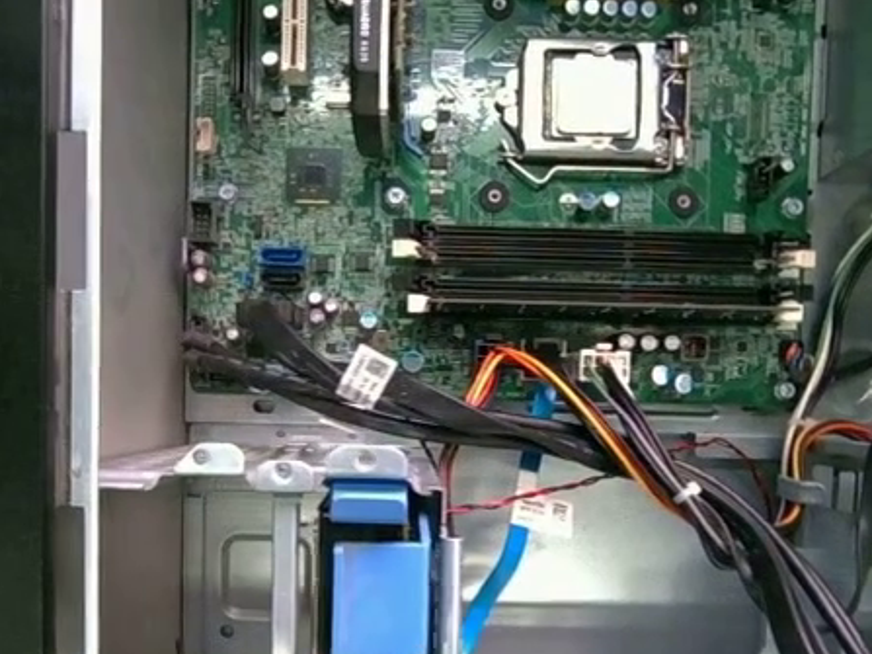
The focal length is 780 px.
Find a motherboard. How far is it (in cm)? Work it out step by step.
Position in the image: (459, 157)
Endpoints: (189, 172), (807, 186)
Size in the image = √((807 − 189)² + (186 − 172)²) = 618 px
Real size ≈ 24.4 cm
Distance = focal length × real size / size in the image = 780 × 24.4 / 618 = 30.8 cm
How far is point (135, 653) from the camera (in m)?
0.26
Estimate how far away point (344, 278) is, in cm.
30.4
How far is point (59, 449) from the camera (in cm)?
15.6
